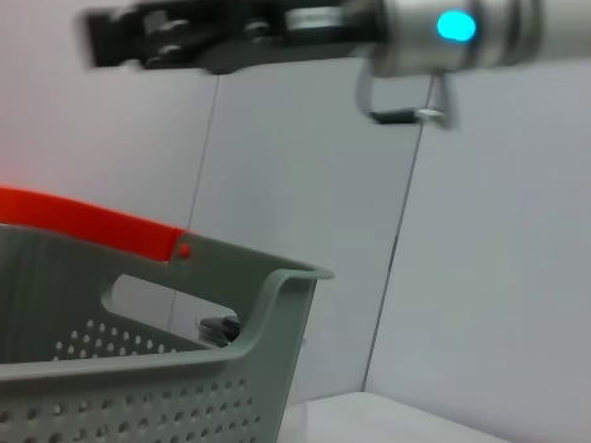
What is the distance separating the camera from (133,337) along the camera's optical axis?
1.614ft

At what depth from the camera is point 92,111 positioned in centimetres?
58.0

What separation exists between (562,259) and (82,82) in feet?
1.960

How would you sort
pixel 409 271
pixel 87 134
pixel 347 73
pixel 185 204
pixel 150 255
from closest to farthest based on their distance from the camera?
pixel 150 255, pixel 87 134, pixel 185 204, pixel 347 73, pixel 409 271

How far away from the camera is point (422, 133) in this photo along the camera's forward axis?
3.343 feet

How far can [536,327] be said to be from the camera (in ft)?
3.003

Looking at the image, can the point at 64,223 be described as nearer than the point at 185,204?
Yes

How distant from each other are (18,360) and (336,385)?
506 mm

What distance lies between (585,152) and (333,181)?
1.005 ft

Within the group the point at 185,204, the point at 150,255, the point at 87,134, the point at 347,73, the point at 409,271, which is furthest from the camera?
the point at 409,271

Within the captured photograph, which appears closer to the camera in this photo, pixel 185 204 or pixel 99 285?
pixel 99 285

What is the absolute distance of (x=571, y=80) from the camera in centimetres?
93.2

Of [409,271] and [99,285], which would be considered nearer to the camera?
[99,285]

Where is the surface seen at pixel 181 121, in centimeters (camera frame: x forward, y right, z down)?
(65.6, -9.5, -8.3)

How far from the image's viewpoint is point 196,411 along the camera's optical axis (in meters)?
0.326

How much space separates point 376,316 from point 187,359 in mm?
725

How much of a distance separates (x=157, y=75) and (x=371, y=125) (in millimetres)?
350

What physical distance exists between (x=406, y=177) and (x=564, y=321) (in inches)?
10.60

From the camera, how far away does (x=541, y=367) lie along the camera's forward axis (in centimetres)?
90.7

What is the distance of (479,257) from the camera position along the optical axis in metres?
0.961

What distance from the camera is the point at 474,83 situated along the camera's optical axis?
3.258ft

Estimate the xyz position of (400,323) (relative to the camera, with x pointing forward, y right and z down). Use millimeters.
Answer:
(1001, 137, 134)

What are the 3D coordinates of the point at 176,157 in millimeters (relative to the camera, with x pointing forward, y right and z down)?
(658, -100, -54)
